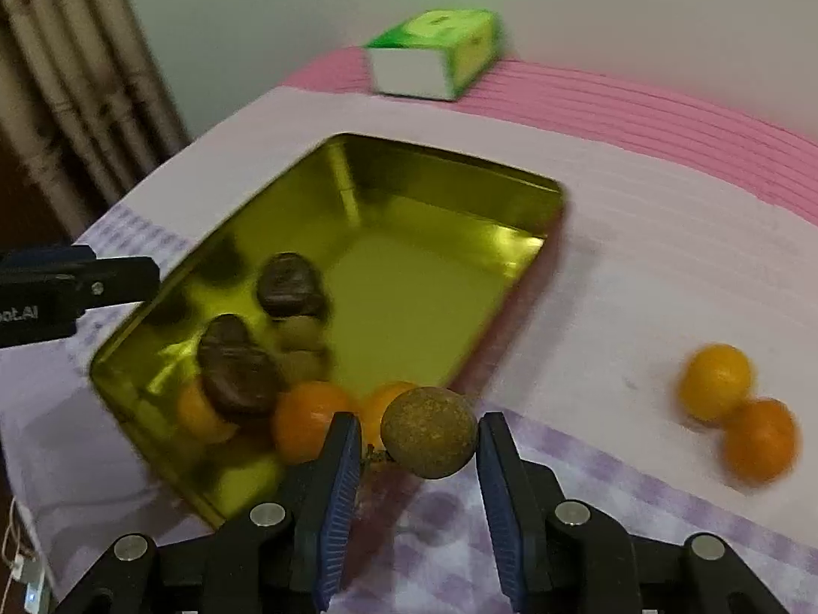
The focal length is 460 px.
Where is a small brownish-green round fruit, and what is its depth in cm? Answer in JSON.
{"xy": [429, 427], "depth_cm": 11.2}
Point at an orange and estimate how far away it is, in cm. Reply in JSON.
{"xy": [759, 433], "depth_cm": 15.0}
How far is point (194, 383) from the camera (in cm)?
20.4
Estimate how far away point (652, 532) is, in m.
0.160
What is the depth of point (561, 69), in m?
0.435
